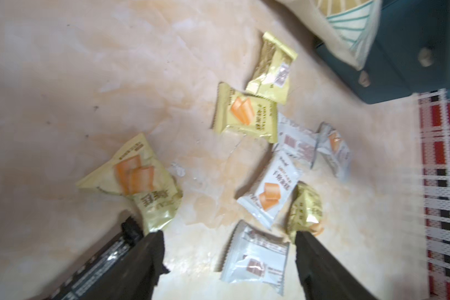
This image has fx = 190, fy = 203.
forward distance from fingertips along the gripper's axis to the yellow cookie packet at (x=305, y=218): 10.1 centimeters
the yellow cookie packet at (x=305, y=218) left or right of hand: right
